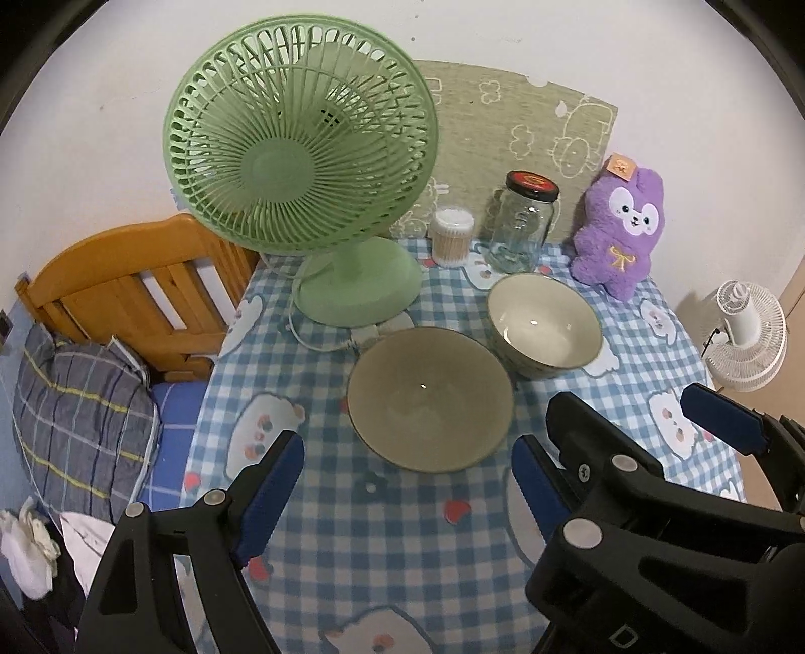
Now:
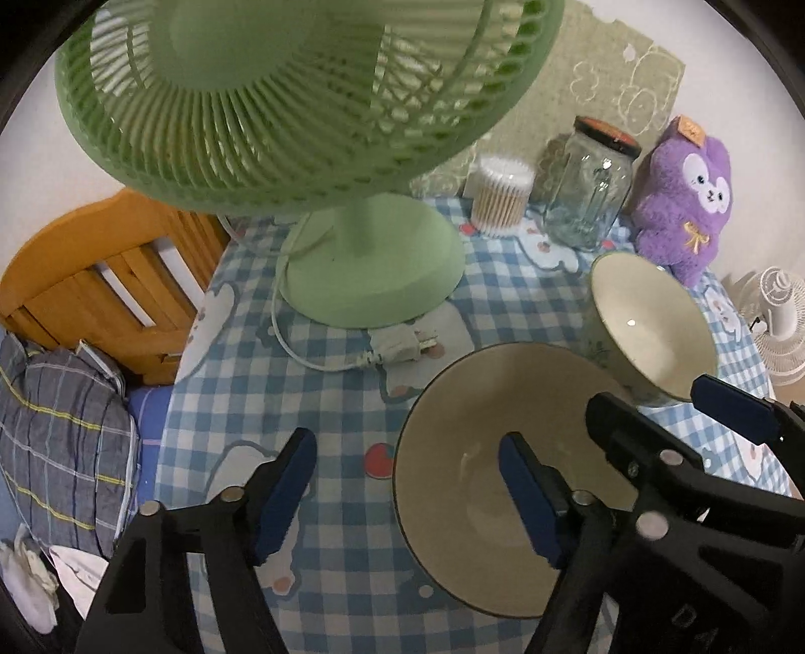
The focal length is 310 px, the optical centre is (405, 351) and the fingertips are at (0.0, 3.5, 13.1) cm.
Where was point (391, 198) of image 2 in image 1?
[372, 242]
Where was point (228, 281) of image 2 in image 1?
[257, 294]
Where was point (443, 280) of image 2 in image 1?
[403, 298]
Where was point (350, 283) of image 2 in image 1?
[340, 298]
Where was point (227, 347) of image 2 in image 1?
[257, 336]
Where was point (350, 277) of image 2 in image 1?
[341, 295]
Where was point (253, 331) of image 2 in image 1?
[276, 326]
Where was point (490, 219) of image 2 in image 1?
[443, 254]
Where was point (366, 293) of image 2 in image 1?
[350, 305]
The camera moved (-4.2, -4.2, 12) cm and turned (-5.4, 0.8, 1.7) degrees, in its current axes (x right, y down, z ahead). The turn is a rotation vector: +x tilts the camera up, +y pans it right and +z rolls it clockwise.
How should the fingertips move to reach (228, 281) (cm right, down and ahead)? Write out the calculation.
Same point in image 1: (257, 294)
Lens distortion: too large to triangulate
Estimated depth ≈ 25.7 cm
Right of the camera ≈ -17.1 cm
Down from the camera ≈ -6.7 cm
Offset = (right, down, depth) - fingertips = (-17.1, -6.7, 25.7) - (0.0, 3.5, 13.1) = (-17.1, -10.2, 12.6) cm
Would closing now pinch that exact spot? no
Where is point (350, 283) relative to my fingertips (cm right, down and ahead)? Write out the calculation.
Same point in image 1: (340, 298)
Lens distortion: small
With the camera's turn undone = (340, 298) rotated by (5.4, -0.8, -1.7) degrees = (332, 269)
Shift in x = 332 - 350 = -18 px
Pixels from centre = 332 - 405 = -73 px
Depth = (focal length · move right - pixels from centre · move ahead) / shift = (310 · (-4.2) - (-73) · 12) / (-18) = (-1302 - (-876)) / (-18) = -426 / (-18) = 23.7 cm
Right of the camera ≈ -4.4 cm
Down from the camera ≈ -5.3 cm
Offset = (right, down, depth) - fingertips = (-4.4, -5.3, 23.7) - (0.0, 3.5, 13.1) = (-4.4, -8.8, 10.6) cm
Would closing now pinch that exact spot? no
